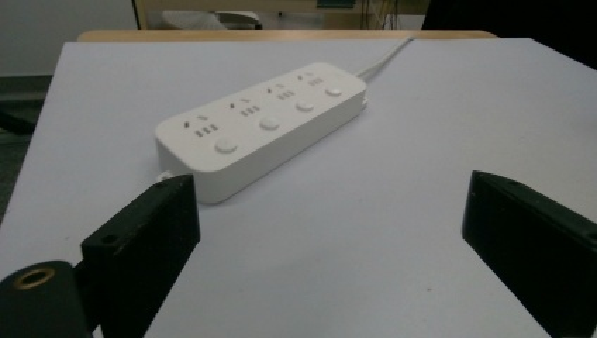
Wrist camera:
Depth of the point at (269, 155) from the viewer, in centimetres? 23.0 cm.
Depth of the round button at (227, 145) from the viewer, in centimetres? 20.9 cm.
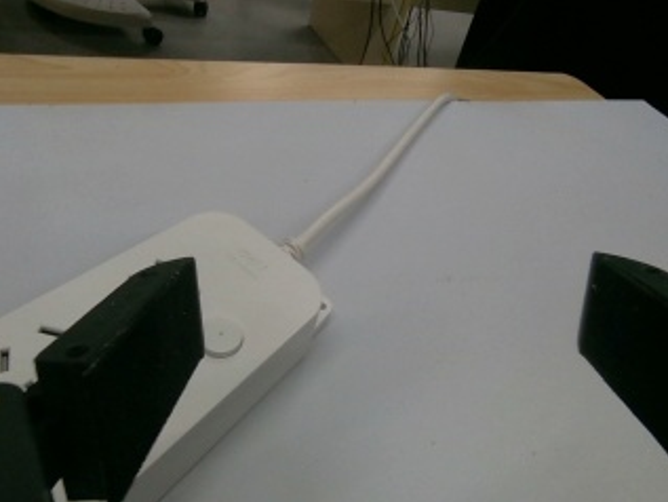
Depth of the power strip at (222, 292) from the viewer, in centimetres? 16.5 cm.
Depth of the point at (64, 292) from the viewer, in centimetres? 15.0 cm.
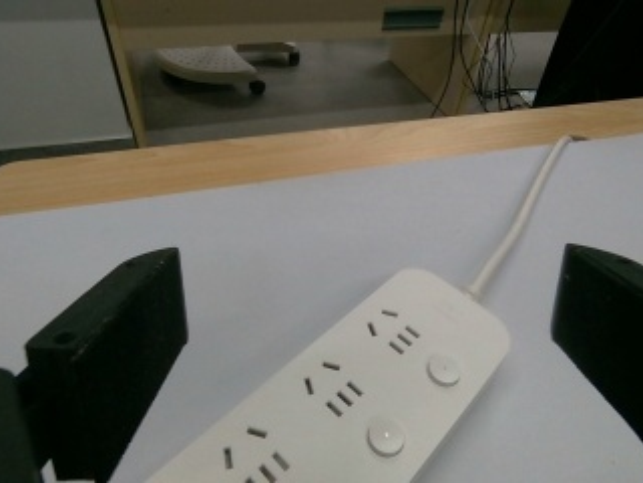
Depth of the power strip at (368, 403) from the viewer, in centimetres? 18.1 cm.
Depth of the point at (404, 159) from the viewer, in centimetres? 40.0 cm.
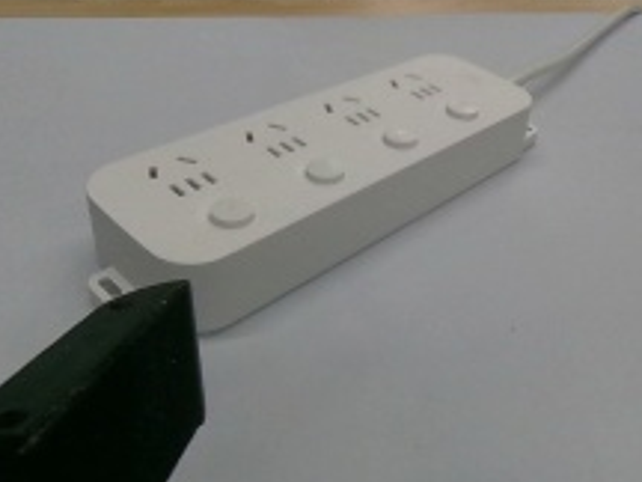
Depth of the point at (518, 114) from the viewer, in centimetres? 29.7 cm.
Depth of the power strip at (310, 180) from the viewer, in centimetres? 24.3 cm.
